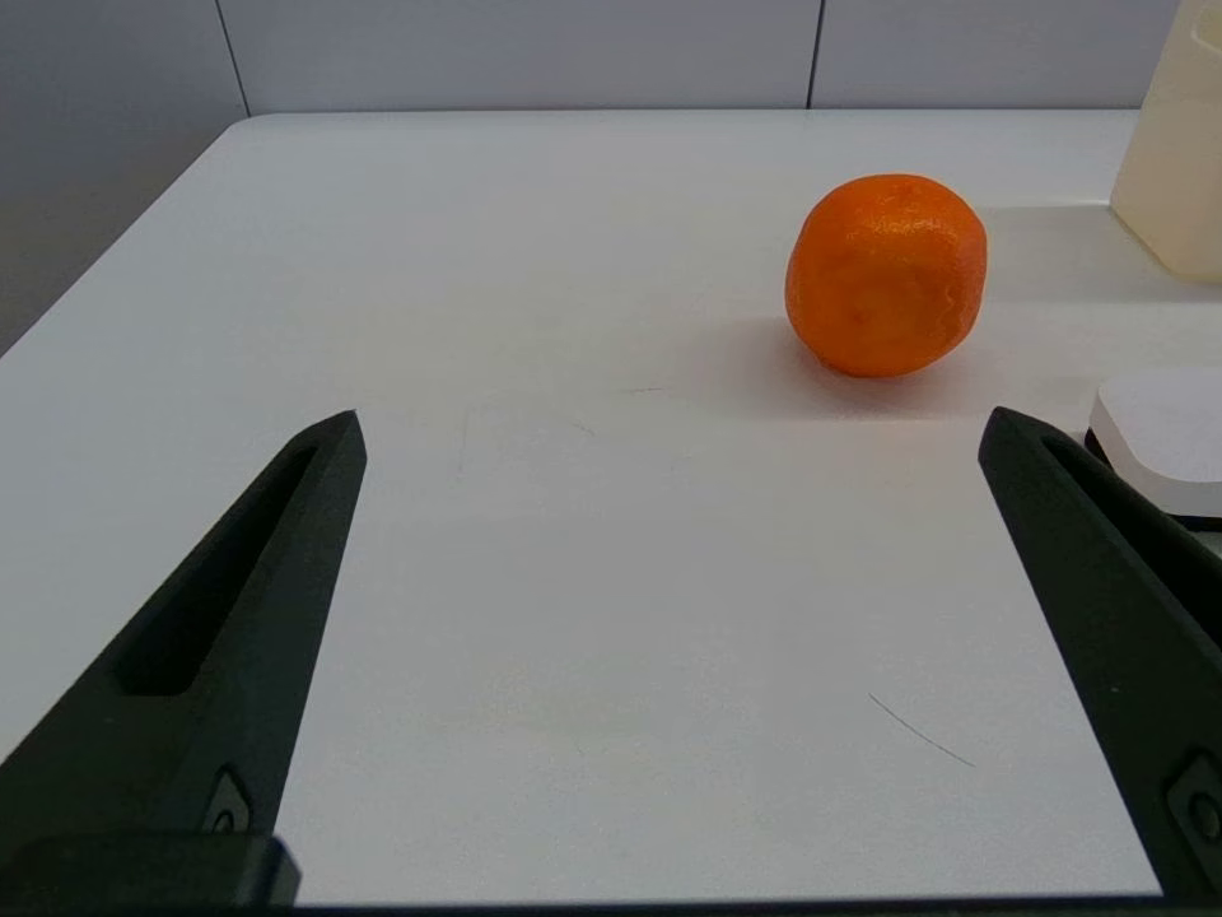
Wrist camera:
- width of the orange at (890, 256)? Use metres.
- It measures about 0.071m.
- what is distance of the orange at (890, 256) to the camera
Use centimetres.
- About 28.8cm from the camera.
